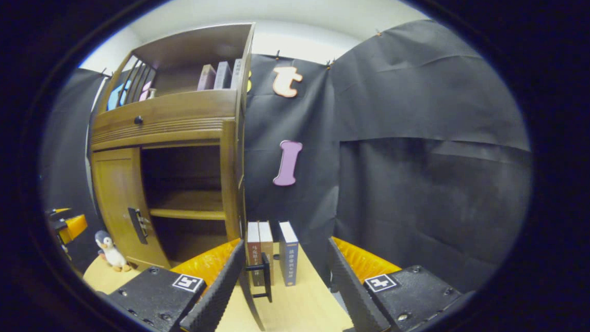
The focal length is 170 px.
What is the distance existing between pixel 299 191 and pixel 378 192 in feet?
1.769

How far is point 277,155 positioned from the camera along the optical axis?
1.047 metres

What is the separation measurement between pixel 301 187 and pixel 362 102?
2.385 ft

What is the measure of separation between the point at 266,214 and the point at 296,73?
1.173 meters

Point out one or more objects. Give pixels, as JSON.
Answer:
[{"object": "toy penguin", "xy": [111, 251]}]

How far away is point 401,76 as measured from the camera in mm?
520

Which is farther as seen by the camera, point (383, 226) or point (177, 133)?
point (383, 226)

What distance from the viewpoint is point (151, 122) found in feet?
1.026

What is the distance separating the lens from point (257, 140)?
39.60 inches

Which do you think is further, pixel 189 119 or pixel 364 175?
pixel 364 175

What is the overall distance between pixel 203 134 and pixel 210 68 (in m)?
0.510

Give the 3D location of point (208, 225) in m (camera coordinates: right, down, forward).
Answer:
(-0.480, 0.368, 0.773)

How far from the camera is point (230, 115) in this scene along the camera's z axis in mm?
376

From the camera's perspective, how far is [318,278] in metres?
0.561

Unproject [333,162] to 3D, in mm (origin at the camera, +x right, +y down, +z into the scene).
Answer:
(276, -33, 1145)

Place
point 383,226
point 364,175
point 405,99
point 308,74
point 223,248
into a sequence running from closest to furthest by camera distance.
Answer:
point 223,248
point 405,99
point 383,226
point 364,175
point 308,74

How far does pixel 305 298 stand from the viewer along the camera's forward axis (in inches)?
16.92

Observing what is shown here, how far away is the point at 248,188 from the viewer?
3.312ft
